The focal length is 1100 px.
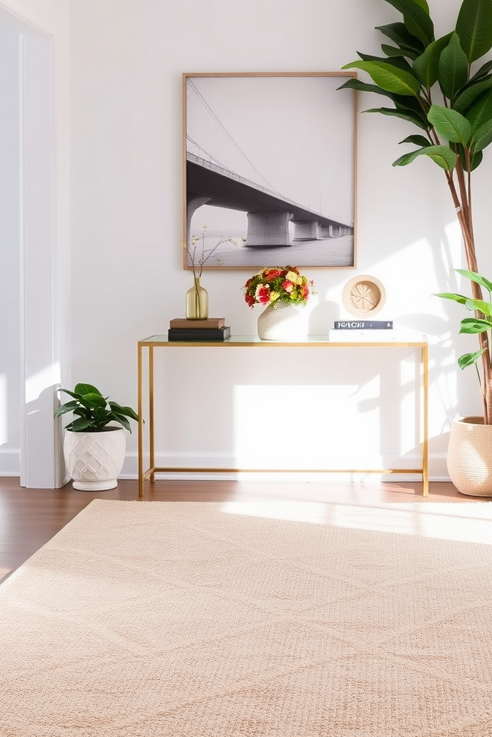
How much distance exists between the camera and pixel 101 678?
2.78m

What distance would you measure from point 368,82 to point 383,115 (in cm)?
17

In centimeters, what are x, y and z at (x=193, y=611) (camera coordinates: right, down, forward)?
(-16, 74, 332)

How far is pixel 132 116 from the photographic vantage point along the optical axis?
17.9ft

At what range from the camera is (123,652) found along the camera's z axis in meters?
2.97

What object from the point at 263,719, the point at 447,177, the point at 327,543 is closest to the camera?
the point at 263,719

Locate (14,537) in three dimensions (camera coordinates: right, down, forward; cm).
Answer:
(-91, 67, 434)

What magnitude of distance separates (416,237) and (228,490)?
1543 millimetres

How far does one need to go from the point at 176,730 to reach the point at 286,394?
124 inches

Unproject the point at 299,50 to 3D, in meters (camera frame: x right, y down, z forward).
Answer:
(0.26, -1.55, 5.36)

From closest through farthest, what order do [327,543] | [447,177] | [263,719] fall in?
1. [263,719]
2. [327,543]
3. [447,177]

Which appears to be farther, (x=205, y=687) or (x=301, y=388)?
(x=301, y=388)

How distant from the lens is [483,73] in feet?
16.9

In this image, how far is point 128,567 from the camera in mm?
3828

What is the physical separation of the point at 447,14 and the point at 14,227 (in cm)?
238

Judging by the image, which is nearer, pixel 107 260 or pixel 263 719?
pixel 263 719

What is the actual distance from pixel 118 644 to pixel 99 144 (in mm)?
3107

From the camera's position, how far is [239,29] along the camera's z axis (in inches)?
212

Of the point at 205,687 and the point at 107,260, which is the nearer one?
the point at 205,687

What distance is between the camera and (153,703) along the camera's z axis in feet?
8.57

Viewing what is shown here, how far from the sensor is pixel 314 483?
540 cm

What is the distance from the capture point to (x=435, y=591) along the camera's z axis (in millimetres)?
3506

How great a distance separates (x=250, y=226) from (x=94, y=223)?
0.79 metres
